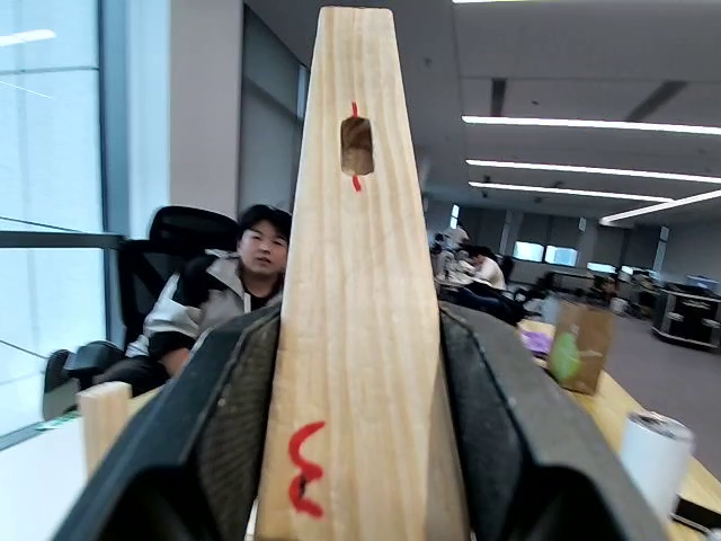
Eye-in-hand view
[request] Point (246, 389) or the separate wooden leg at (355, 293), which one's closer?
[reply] point (246, 389)
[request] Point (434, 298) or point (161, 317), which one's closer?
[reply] point (434, 298)
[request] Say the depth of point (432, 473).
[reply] approximately 7.1 centimetres
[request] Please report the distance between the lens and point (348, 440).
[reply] approximately 7.3 centimetres
